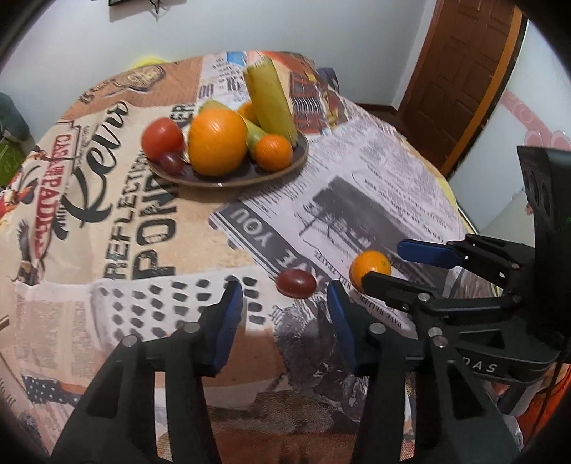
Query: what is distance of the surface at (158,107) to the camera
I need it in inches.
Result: Approximately 11.9 in.
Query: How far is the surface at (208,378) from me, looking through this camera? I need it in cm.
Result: Estimated at 10.8 cm.
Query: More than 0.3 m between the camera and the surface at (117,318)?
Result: No.
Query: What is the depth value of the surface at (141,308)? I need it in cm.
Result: The camera is 12.9 cm from the surface at (141,308).
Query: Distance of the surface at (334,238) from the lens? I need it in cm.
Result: The surface at (334,238) sits about 19.2 cm away.
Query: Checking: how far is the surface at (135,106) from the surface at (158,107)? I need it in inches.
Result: Somewhere around 2.0 in.
